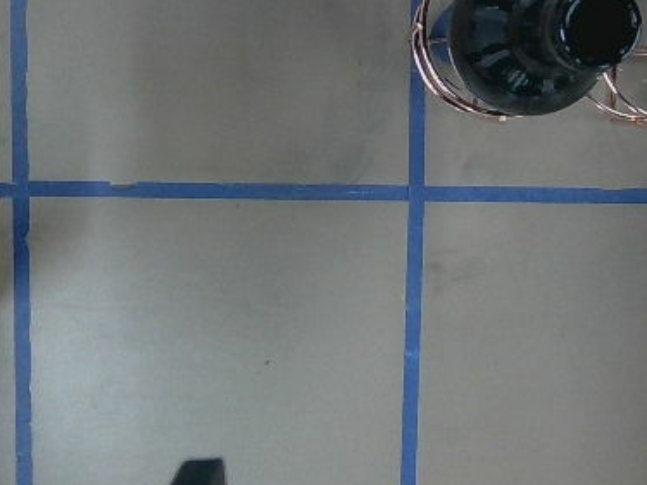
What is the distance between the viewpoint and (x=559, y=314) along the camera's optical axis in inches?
20.01

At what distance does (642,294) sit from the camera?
1.650 ft

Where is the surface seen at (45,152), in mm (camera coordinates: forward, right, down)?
(511, -170, -56)

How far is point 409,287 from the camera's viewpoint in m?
0.511

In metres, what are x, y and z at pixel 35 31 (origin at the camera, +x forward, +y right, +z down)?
(0.498, -0.175, -0.129)

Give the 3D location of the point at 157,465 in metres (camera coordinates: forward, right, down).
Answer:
(0.540, -0.105, 0.142)

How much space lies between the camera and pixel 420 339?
1.694 ft

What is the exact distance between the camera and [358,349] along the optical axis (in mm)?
520

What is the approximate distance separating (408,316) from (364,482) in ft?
0.370

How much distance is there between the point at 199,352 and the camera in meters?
0.526

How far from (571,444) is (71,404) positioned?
1.059ft

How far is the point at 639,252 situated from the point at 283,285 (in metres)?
0.229

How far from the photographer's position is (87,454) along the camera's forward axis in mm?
542

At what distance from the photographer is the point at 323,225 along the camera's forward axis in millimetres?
508

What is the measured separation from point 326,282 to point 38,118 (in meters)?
0.204

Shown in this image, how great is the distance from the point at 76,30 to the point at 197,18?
2.89 inches

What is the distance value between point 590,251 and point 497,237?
6.1cm

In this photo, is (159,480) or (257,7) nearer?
(257,7)

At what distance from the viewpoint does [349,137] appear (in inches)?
19.57

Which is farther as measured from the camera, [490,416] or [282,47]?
[490,416]
